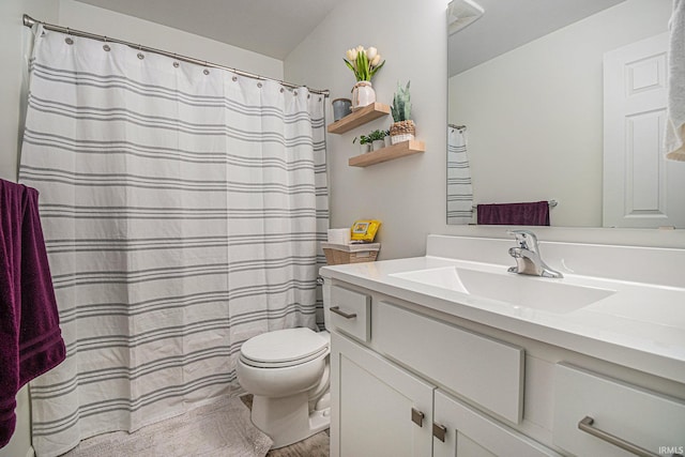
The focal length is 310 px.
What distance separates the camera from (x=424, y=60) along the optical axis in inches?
56.4

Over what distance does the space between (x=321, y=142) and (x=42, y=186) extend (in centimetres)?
149

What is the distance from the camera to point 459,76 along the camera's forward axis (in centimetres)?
127

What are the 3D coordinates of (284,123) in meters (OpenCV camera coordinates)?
(-0.38, -0.69, 2.03)

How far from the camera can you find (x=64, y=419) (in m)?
1.40

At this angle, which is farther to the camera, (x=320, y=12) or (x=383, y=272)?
(x=320, y=12)

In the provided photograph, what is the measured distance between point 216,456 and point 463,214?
4.96 ft

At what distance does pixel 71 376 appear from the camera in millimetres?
1431

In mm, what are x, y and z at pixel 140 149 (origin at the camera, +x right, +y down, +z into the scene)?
(-1044, -410, 1596)

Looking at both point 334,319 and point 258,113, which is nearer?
point 334,319

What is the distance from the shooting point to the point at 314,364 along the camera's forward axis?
142 cm

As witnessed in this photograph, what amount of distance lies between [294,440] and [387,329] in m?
1.04

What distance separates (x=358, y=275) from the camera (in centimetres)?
94

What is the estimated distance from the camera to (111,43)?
1530 millimetres

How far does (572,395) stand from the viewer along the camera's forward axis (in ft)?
1.56

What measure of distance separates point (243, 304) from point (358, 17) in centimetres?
186

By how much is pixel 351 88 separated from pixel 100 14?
1.75m

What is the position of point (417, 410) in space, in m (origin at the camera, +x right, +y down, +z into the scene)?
(0.18, 0.43, 0.73)

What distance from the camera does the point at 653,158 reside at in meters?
0.80

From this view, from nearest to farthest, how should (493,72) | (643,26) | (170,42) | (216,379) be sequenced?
(643,26) < (493,72) < (216,379) < (170,42)

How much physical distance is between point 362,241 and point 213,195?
90 cm

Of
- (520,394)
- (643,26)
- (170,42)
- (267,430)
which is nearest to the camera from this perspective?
(520,394)

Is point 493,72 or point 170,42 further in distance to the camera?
point 170,42
